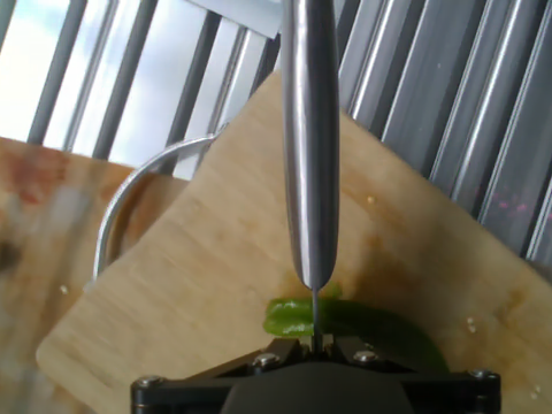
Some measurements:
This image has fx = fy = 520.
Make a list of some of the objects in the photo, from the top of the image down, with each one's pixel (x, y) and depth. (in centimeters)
metal ring handle: [113, 208]; 31.7 cm
green pepper slice: [388, 331]; 31.4 cm

